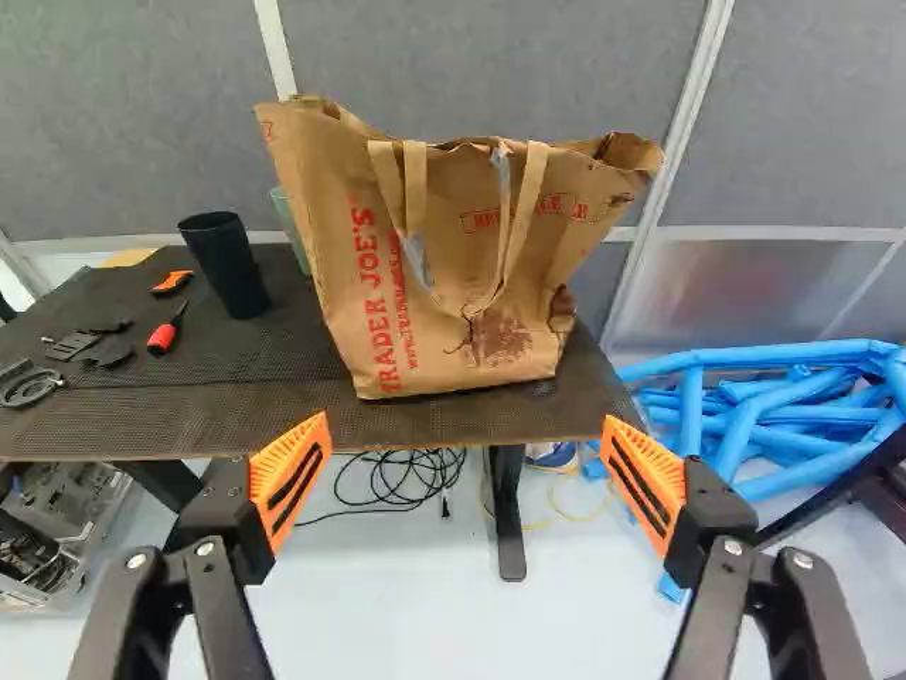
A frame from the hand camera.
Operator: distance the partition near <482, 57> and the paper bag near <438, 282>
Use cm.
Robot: 56.4 centimeters.
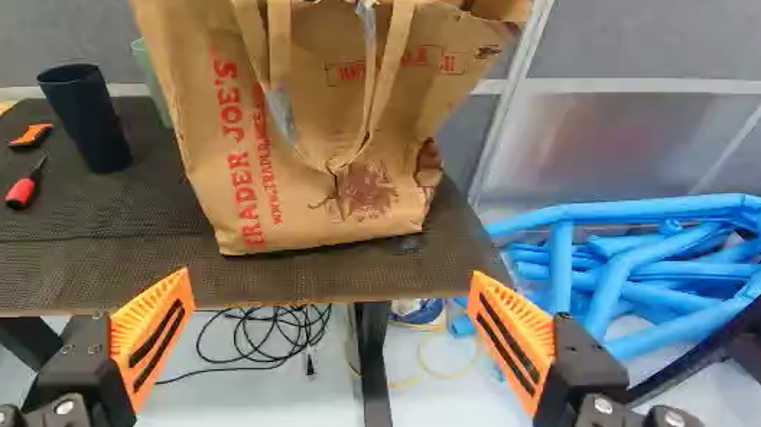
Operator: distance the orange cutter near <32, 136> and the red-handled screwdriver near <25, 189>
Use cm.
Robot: 20.9 centimeters.
